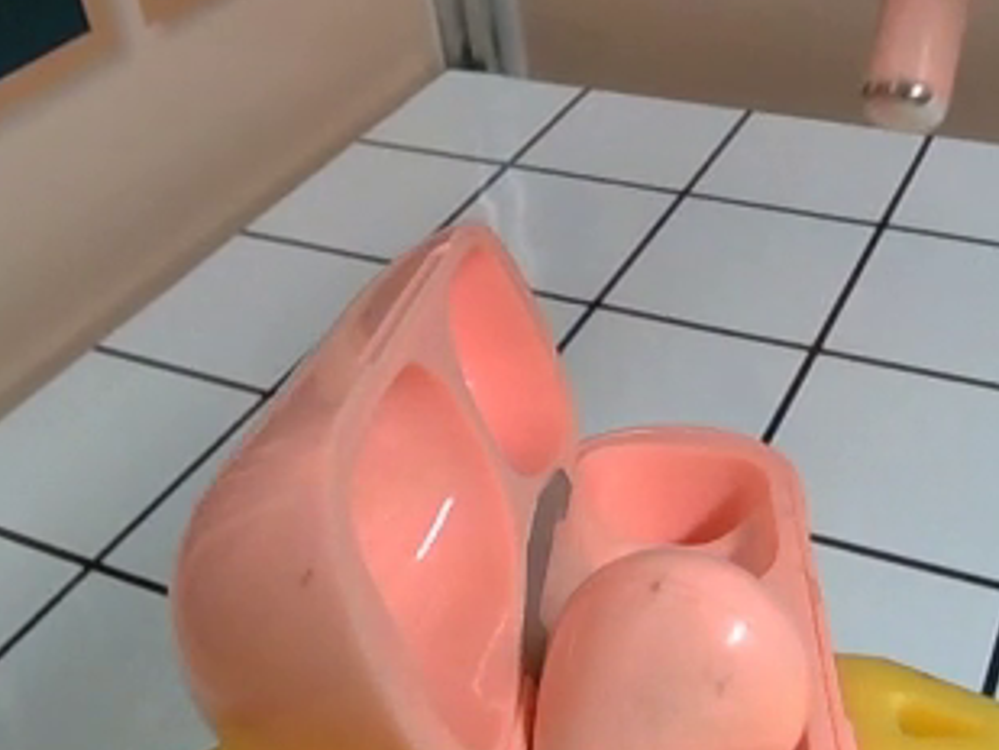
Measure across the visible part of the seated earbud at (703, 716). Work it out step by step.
True size ≈ 1.5 cm
Opposite edges: (535, 716), (809, 716)
Size in the image = 809 - 535 = 274 px
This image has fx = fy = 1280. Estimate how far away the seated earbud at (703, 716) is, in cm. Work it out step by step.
Depth = focal length · true size / size in the image = 1280 · 1.5 / 274 = 7.0 cm
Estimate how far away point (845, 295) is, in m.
0.552
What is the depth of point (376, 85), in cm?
77.3
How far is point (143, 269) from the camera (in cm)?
62.3
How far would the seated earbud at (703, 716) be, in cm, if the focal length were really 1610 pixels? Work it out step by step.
Depth = focal length · true size / size in the image = 1610 · 1.5 / 274 = 8.8 cm
